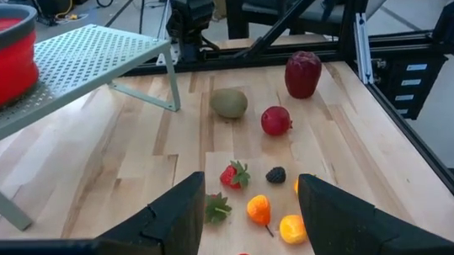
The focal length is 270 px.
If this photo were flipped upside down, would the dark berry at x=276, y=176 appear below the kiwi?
No.
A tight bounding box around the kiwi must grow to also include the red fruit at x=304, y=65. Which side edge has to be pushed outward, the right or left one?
Right.
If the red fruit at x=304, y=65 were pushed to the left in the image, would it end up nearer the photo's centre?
Yes.
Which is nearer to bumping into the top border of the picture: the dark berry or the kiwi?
The kiwi.
